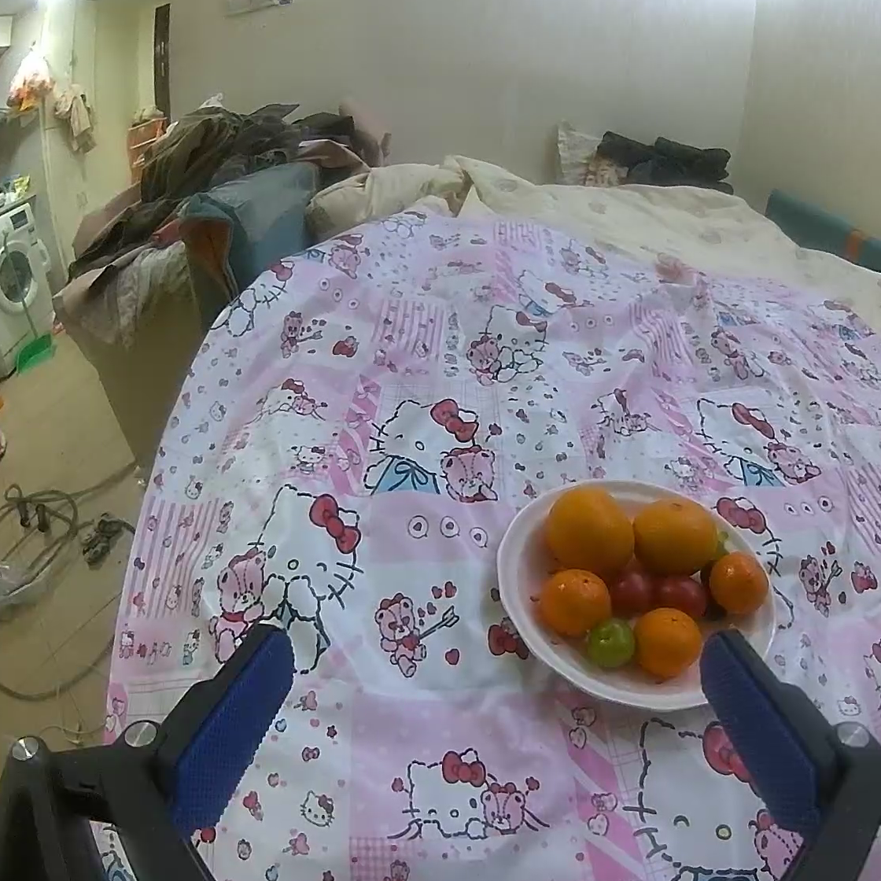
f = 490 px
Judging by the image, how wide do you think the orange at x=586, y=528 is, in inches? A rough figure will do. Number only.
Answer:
2
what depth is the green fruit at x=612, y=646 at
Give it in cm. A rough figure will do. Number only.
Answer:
27
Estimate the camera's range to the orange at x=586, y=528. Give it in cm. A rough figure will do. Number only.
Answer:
31
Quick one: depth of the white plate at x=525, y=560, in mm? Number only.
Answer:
327
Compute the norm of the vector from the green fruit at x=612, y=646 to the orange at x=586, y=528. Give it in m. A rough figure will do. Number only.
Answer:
0.08
